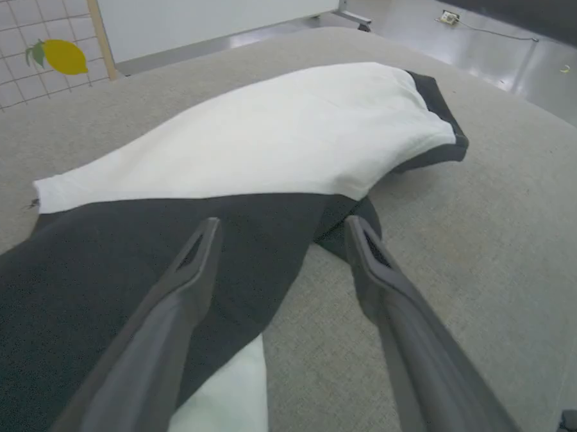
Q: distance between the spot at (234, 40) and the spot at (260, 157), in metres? approx. 1.089 m
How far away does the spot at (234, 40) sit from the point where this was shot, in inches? approx. 44.0 in
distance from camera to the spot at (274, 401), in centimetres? approx. 15.1 cm
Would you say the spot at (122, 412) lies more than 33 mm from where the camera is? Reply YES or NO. YES
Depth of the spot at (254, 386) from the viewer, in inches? approx. 5.9 in
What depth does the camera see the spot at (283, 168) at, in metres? approx. 0.222 m
